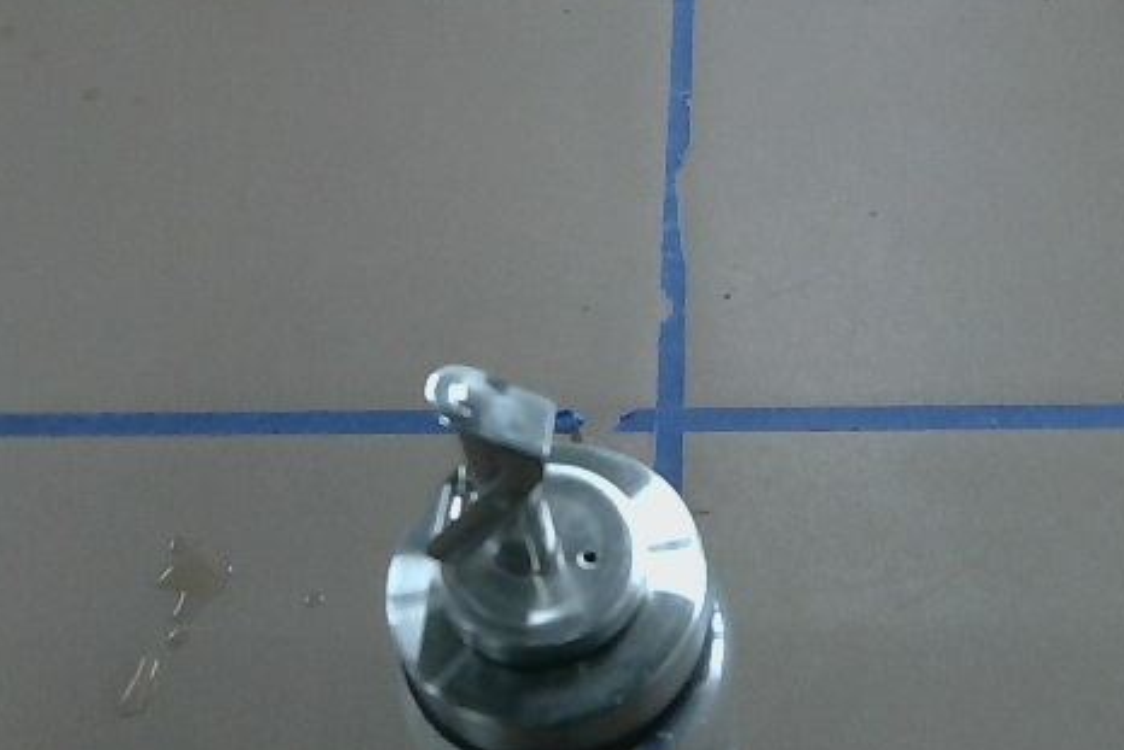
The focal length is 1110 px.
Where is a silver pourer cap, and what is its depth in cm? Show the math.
Position in the image: (548, 601)
Endpoints: (401, 549), (711, 610)
Apparent span = sqrt((711 - 401)^2 + (610 - 549)^2) = 316 px
True span ≈ 5.0 cm
Depth = focal length * true span / apparent span = 1110 * 5.0 / 316 = 17.6 cm
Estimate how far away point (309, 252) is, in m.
0.450
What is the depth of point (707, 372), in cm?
40.8
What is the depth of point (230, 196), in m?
0.471
